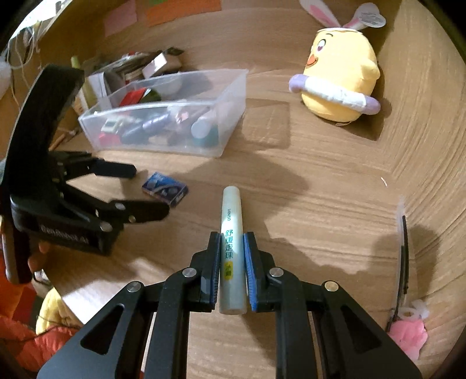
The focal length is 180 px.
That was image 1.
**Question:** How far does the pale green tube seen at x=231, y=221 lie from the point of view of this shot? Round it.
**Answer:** 5 in

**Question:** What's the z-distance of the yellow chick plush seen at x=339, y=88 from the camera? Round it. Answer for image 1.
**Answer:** 7 in

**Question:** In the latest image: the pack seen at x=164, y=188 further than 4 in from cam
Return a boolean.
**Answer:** true

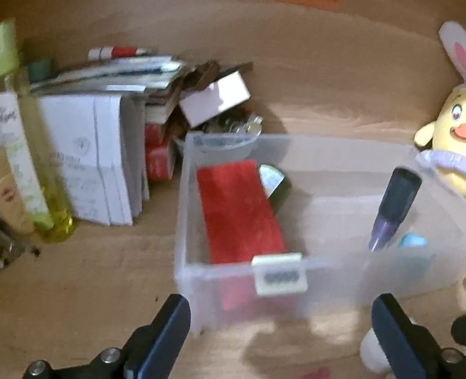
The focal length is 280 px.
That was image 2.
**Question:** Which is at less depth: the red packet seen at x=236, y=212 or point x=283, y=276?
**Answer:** point x=283, y=276

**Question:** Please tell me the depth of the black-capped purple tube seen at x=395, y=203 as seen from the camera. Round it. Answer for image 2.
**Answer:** 8 in

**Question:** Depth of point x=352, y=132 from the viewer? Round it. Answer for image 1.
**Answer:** 9 in

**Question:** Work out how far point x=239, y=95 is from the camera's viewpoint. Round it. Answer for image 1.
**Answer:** 9 in

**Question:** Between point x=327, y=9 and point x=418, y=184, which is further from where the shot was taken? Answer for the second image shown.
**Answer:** point x=327, y=9

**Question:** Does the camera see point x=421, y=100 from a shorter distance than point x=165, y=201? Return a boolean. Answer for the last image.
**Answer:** false

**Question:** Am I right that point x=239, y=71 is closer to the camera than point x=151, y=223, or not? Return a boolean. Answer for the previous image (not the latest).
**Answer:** false

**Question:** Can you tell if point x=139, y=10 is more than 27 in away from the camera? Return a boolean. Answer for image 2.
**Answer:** false

